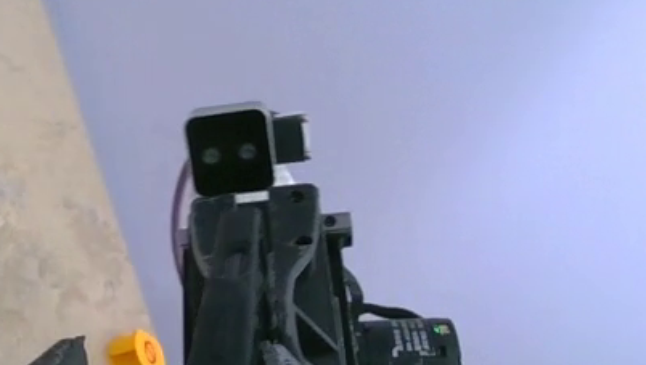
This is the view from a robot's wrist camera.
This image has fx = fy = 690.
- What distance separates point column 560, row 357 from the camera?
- 75.5 cm
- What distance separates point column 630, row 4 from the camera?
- 76.9 cm
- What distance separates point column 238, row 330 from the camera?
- 14.1 cm
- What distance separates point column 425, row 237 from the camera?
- 76.9 cm
